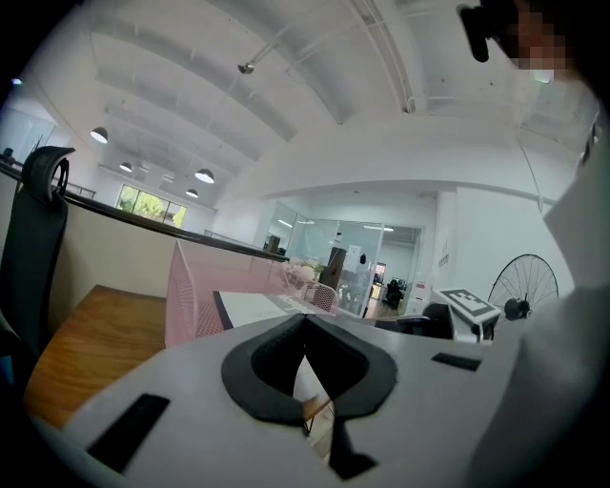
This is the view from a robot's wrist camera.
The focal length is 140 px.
Which is at a greater distance from the camera, the point at [312, 269] or the point at [430, 254]?
=> the point at [430, 254]
Does the point at [346, 261] or the point at [351, 167] sit farther from the camera?
=> the point at [346, 261]
Could you estimate how far the point at [351, 261] is from the camera?
=> ~3.53 metres
how far away is the point at [314, 237] from the camera in this shot
=> ~4.36 metres
